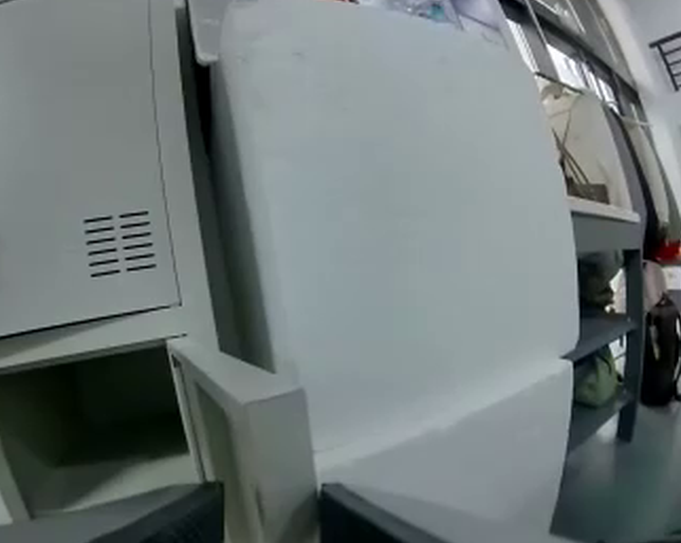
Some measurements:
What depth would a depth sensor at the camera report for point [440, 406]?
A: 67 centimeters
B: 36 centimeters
B
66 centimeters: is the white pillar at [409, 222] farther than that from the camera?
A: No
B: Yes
A
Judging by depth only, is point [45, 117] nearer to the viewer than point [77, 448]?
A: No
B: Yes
B
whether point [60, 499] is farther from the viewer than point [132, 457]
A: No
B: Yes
A
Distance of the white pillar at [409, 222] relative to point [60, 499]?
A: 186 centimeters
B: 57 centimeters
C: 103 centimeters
B
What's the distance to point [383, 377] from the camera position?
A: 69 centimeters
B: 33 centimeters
B
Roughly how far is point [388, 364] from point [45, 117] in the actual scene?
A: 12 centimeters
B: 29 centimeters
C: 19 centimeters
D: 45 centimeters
D
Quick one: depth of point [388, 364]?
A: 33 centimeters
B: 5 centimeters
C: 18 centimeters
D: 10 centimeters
A
